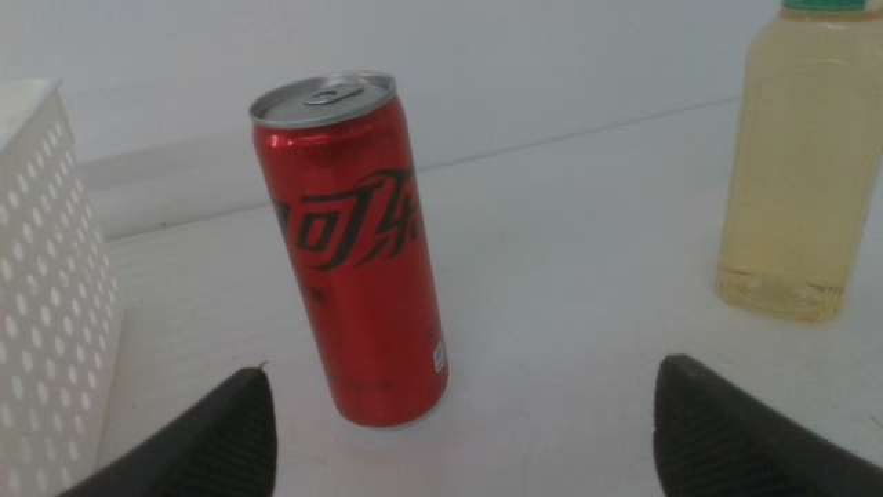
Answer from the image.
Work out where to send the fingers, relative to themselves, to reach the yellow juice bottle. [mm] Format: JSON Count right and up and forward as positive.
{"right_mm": 154, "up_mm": 7, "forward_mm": 166}
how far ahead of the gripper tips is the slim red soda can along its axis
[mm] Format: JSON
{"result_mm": 105}
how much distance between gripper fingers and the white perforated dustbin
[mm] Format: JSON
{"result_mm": 228}
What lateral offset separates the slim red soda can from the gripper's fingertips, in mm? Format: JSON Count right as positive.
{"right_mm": -35}
